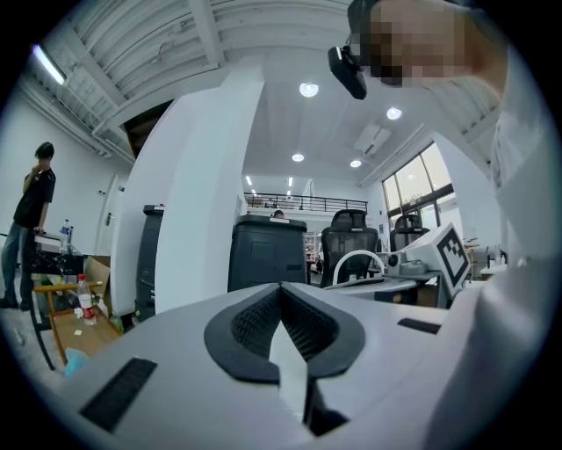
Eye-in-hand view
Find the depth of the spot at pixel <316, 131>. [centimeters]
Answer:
446.9 cm
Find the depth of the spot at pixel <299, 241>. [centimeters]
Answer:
91.9 cm
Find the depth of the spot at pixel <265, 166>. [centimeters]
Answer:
652.8 cm
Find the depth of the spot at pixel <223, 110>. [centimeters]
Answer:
54.1 cm
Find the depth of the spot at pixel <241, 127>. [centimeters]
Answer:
61.4 cm
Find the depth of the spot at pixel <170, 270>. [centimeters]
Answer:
36.8 cm
